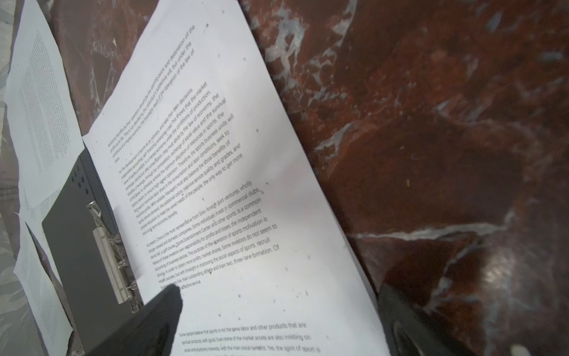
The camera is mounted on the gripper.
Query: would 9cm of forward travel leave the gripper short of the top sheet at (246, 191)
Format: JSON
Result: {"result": false}
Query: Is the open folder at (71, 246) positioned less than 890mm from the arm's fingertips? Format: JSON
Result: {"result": true}
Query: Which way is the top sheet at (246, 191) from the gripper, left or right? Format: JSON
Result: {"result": "left"}
